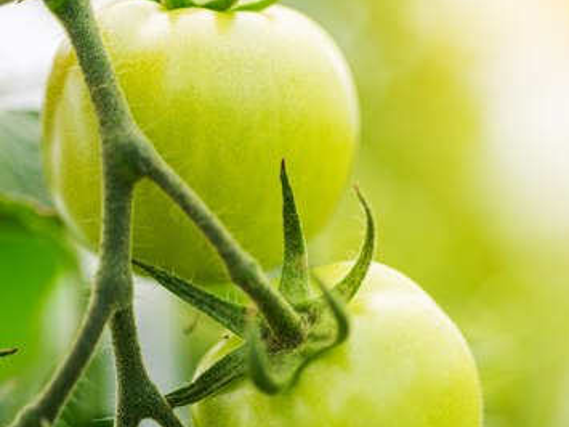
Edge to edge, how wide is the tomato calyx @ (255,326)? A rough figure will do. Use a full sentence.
Measured across, the tomato calyx @ (255,326) comes to 54 mm.

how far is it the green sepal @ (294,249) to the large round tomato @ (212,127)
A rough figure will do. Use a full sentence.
The distance separating the green sepal @ (294,249) and the large round tomato @ (212,127) is roughly 39 mm.

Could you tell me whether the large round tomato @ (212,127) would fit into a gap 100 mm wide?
Yes

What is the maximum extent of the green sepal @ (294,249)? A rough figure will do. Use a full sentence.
Lengthwise, the green sepal @ (294,249) comes in at around 30 mm.

